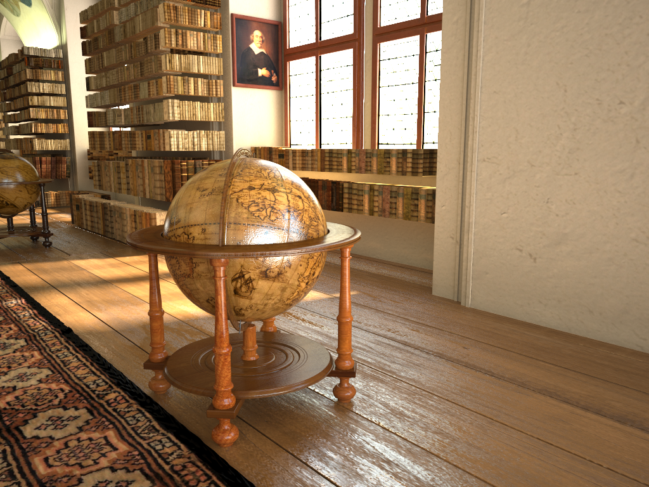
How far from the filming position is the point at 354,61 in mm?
7302

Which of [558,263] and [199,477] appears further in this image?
[558,263]

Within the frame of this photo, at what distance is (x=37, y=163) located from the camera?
542 inches

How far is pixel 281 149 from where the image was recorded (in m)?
7.80

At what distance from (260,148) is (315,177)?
91 cm

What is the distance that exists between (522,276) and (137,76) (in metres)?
6.34

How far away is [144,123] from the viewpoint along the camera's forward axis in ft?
28.5

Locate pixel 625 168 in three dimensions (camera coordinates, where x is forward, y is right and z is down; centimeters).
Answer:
(400, 214, -61)

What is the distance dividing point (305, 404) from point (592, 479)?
1.49m

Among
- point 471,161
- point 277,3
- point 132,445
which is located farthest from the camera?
point 277,3

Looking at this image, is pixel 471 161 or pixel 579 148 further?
pixel 471 161

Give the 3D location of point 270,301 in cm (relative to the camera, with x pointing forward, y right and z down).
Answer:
(288, -27, 24)

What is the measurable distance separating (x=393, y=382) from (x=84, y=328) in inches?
103

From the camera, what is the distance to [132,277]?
21.1ft

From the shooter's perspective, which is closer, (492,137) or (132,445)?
(132,445)

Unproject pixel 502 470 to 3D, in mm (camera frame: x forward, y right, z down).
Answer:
(2559, 810, 984)

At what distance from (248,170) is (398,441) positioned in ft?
5.13

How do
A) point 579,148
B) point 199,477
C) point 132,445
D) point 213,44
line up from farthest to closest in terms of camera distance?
point 213,44, point 579,148, point 132,445, point 199,477

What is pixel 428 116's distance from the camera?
6.54 m

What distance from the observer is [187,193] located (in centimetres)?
286

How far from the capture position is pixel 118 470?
250 cm

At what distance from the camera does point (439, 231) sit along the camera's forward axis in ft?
18.0

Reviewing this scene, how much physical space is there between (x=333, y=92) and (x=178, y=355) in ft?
17.7
